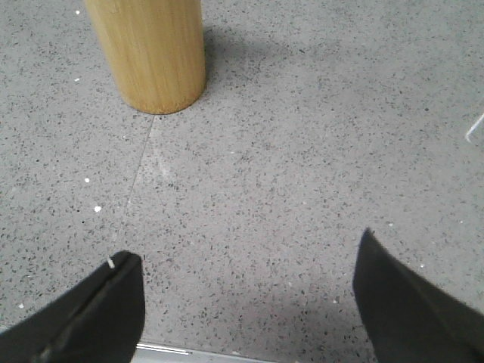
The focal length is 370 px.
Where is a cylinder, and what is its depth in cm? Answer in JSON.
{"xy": [150, 38], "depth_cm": 25.5}
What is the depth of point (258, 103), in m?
0.333
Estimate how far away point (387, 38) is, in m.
0.374
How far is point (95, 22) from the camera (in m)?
0.256
